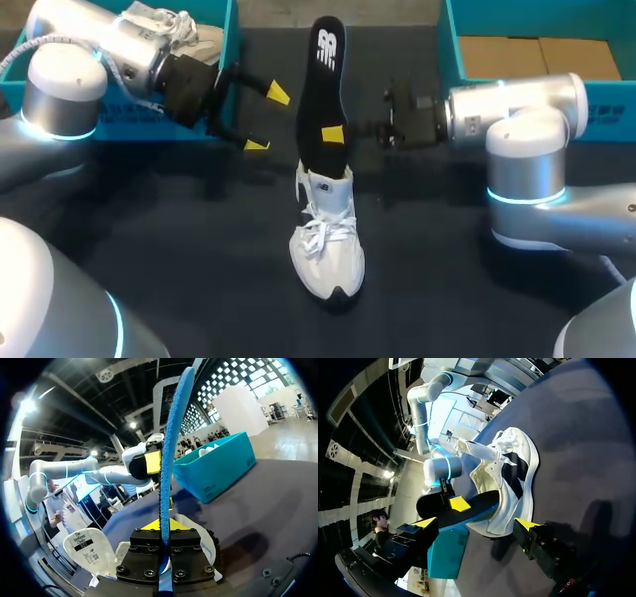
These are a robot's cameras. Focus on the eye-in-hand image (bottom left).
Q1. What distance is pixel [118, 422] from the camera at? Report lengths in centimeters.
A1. It's roughly 546.7 centimeters from the lens.

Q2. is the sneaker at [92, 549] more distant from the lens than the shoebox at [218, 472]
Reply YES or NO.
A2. NO.

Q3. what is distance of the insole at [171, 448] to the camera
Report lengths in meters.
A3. It's roughly 0.062 meters from the lens.

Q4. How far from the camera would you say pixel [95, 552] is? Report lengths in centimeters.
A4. Around 10.7 centimeters.

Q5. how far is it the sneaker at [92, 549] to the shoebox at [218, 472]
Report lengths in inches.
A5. Close to 14.2 inches.

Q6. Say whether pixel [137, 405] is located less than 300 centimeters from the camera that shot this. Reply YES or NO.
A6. NO.

